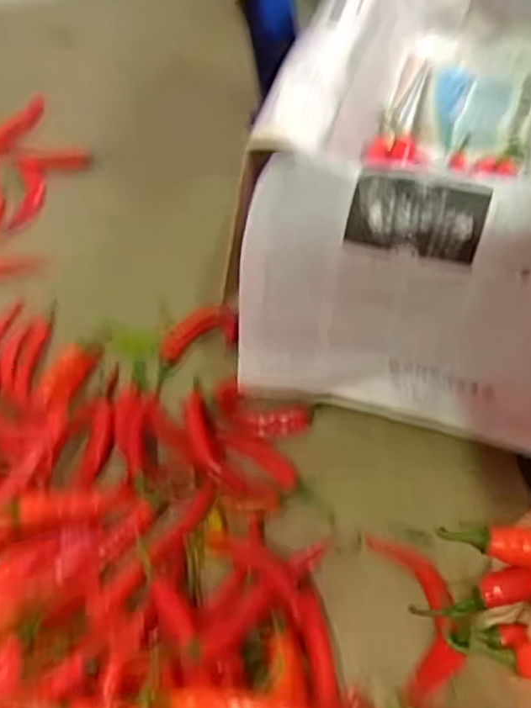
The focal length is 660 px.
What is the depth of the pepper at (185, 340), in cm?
64.0
